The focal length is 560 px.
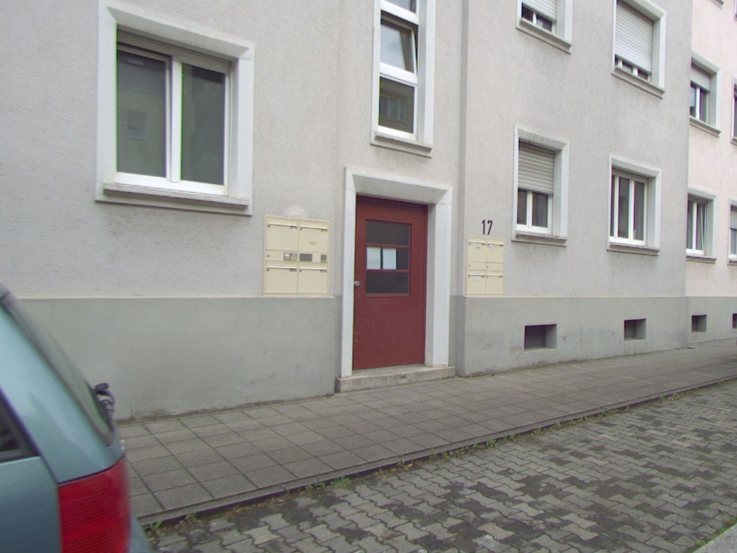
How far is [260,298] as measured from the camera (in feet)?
19.2

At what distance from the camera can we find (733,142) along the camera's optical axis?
44.3ft

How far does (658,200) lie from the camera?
10699 mm

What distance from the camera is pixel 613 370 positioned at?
328 inches

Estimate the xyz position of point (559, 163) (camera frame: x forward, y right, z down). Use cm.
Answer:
(893, 314, -179)

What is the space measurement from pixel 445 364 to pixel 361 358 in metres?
1.27

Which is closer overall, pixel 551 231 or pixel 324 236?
pixel 324 236

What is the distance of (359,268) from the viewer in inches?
275

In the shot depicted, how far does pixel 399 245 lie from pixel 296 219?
2.93 meters

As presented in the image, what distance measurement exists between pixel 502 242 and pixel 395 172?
6.75 ft

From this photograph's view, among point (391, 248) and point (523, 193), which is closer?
point (391, 248)

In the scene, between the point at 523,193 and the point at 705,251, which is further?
the point at 705,251

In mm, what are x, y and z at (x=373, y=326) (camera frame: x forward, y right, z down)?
(7105, 74, 614)

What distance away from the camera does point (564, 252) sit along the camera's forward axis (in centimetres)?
890

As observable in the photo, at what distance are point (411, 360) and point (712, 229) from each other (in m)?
10.0

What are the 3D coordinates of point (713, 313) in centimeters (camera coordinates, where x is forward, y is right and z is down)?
(1283, 842, 87)

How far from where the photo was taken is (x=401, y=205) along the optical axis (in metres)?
7.36

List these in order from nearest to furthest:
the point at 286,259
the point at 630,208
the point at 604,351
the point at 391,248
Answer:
the point at 286,259 → the point at 391,248 → the point at 604,351 → the point at 630,208

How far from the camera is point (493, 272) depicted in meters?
7.92

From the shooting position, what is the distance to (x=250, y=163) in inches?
230

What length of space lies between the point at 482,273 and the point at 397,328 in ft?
4.88

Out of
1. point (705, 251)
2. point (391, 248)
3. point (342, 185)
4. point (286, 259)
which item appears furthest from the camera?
point (705, 251)

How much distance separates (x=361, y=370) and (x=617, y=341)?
5336 millimetres
